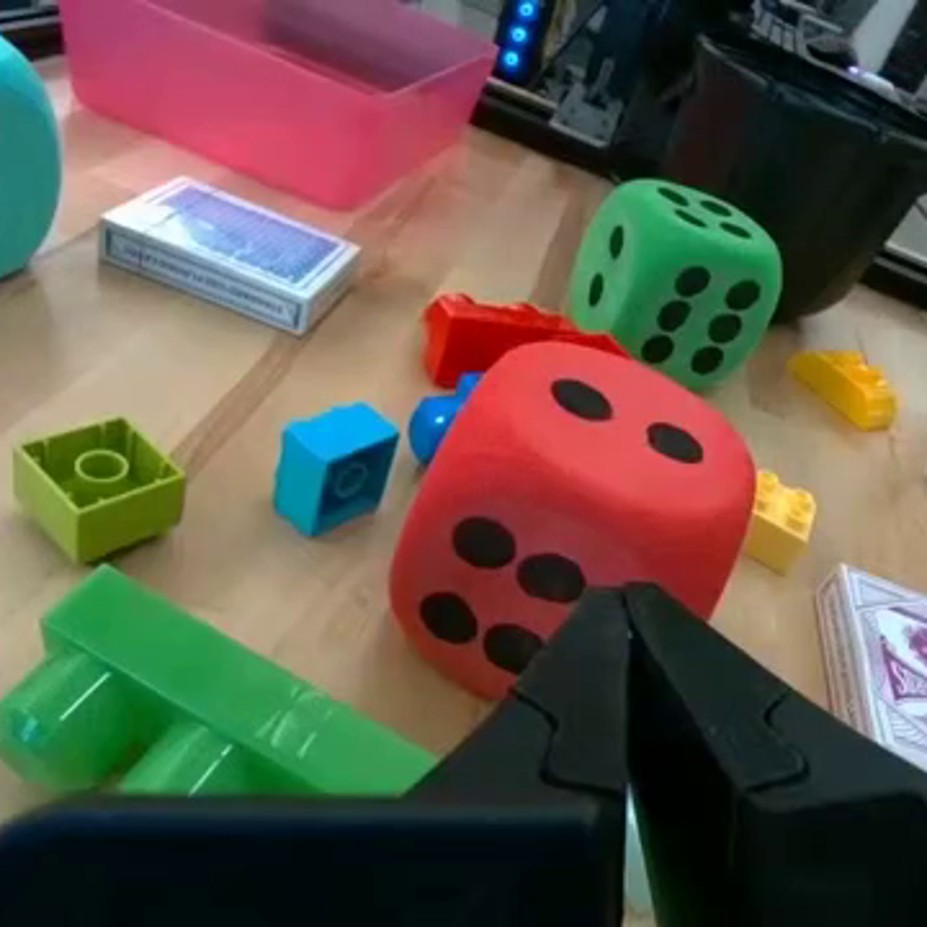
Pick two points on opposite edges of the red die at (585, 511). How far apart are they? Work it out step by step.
Actual span ≈ 10.5 cm
Opposite edges: (483, 696), (661, 376)
Apparent span = √((661 - 483)² + (696 - 376)²) = 366 px
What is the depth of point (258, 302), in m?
0.34
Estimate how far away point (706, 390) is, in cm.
42.9
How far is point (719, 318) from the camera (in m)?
0.40
